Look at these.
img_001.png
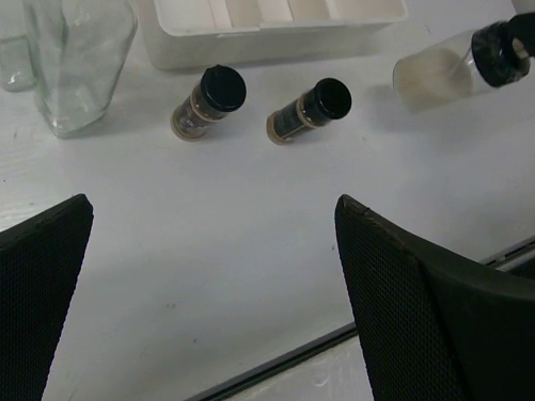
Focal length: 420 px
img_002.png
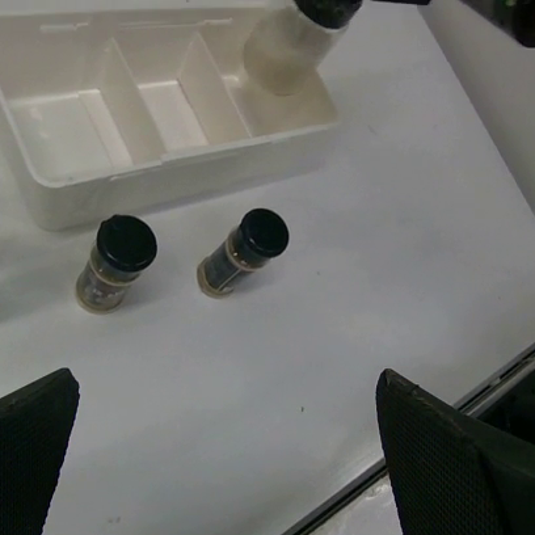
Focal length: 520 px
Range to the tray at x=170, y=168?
Roughly 40.6 cm from the viewpoint.
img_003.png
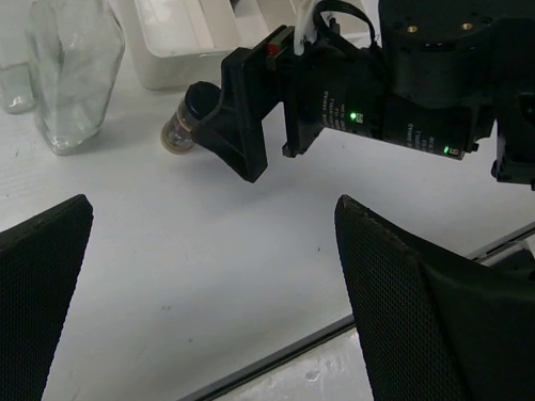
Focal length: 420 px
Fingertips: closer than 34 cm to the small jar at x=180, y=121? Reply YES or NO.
YES
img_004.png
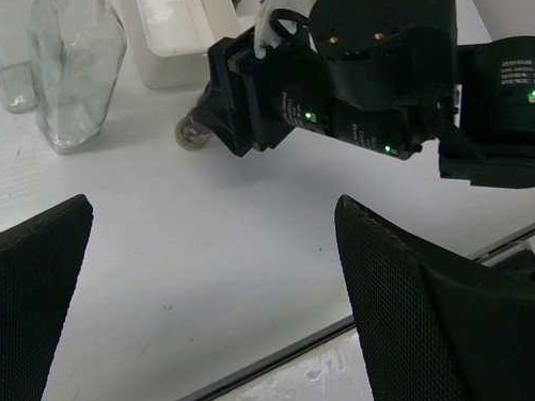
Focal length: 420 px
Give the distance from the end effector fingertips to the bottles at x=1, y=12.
22.0 cm away.
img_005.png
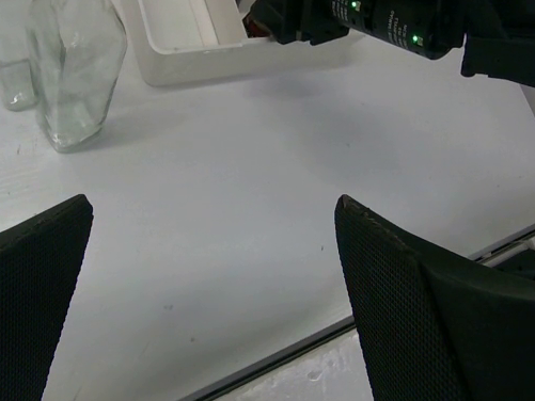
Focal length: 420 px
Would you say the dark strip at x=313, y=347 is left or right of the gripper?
It's right for the dark strip at x=313, y=347.
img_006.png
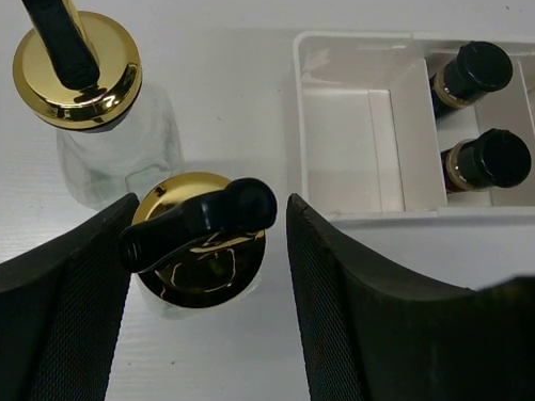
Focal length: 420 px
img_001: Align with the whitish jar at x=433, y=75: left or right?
From what I can see, right.
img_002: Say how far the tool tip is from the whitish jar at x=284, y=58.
My estimate: 37.5 cm.
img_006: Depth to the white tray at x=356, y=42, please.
33.0 cm, roughly.
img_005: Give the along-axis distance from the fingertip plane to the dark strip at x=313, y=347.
4.5 cm along the approach axis.
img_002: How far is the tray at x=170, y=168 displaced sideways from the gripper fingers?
Looks like 5.5 cm left.
